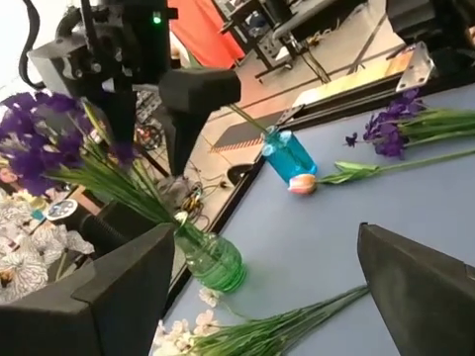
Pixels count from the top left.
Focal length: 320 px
How should the gripper move sideways to get away from the green vase located at x=212, y=255: to the left or to the right?
Answer:
right
Would moving the gripper ahead by 50 cm carry its fingertips past the green vase located at x=212, y=255?
Answer:
yes
Quick one: in the image, is the green vase located at x=212, y=255 right of the blue vase located at x=287, y=156 or left of it?
Answer:
left
